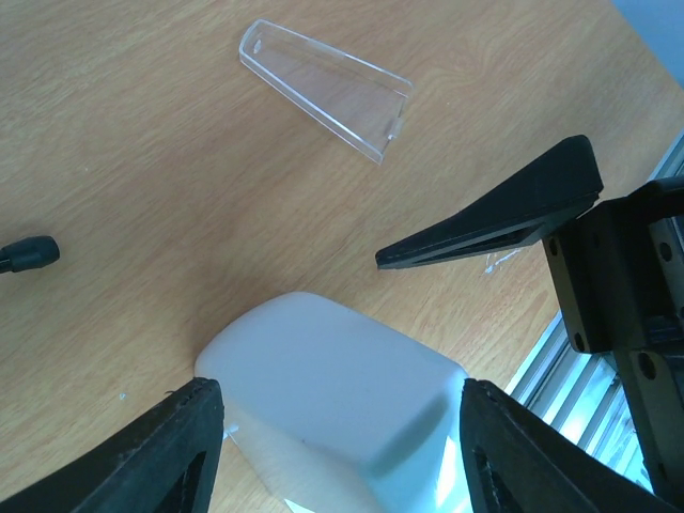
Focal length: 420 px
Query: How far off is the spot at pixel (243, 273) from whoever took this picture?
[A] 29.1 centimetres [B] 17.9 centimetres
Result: [A]
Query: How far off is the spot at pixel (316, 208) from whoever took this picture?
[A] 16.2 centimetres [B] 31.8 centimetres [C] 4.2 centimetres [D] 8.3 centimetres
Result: [B]
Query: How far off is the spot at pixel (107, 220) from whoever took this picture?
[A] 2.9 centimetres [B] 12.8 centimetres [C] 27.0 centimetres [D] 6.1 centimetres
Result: [C]
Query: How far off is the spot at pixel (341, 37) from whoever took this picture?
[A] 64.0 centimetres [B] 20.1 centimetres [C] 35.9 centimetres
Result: [C]
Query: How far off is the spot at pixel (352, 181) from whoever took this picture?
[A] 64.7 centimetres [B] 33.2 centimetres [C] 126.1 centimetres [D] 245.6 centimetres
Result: [B]
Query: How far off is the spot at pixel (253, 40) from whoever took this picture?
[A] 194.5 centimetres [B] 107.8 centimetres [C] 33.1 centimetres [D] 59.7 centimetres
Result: [C]
